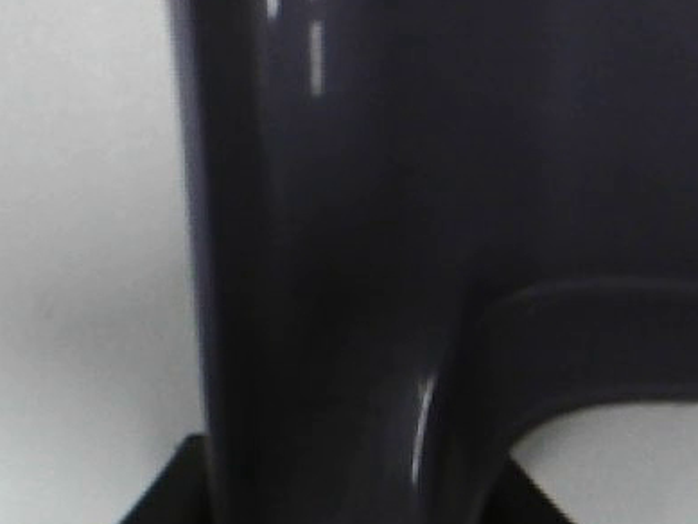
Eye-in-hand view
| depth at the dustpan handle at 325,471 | 4.5 in |
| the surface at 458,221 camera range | 4.0 in |
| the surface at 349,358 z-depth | 4.3 in |
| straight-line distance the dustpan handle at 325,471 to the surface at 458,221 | 1.5 in |
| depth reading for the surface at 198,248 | 4.2 in |
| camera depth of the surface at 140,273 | 4.3 in |
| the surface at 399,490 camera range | 4.5 in |
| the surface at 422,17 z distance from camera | 3.7 in |
